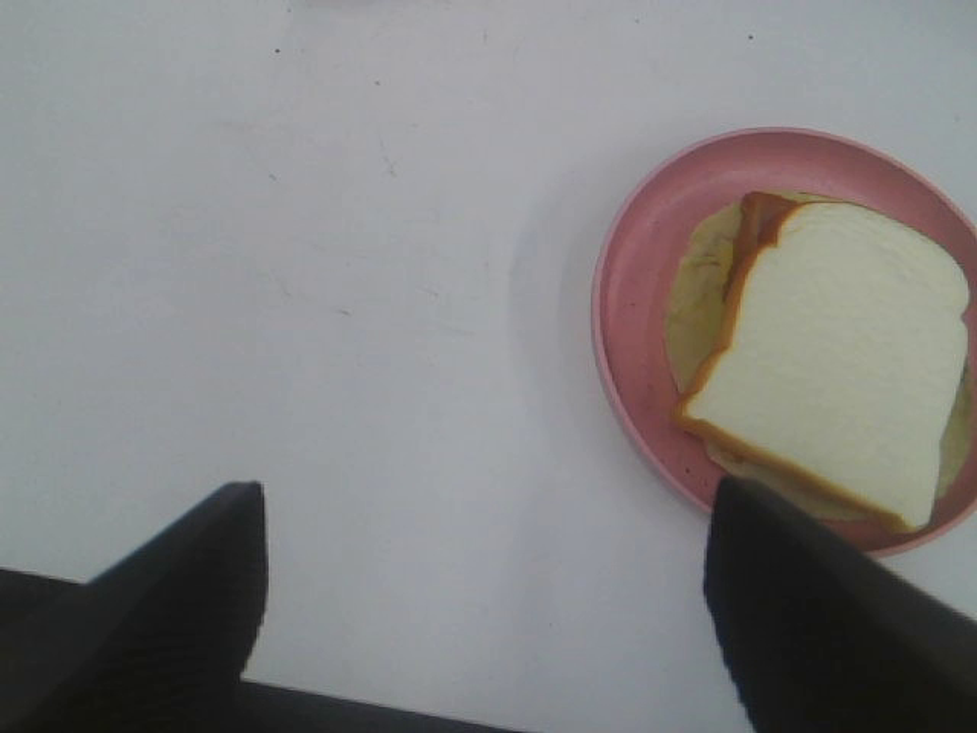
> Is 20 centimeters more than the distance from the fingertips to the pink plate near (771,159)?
No.
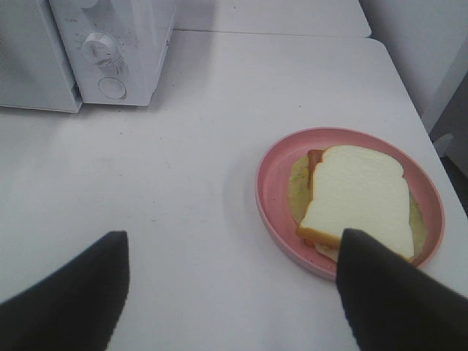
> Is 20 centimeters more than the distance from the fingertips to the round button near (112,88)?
No.
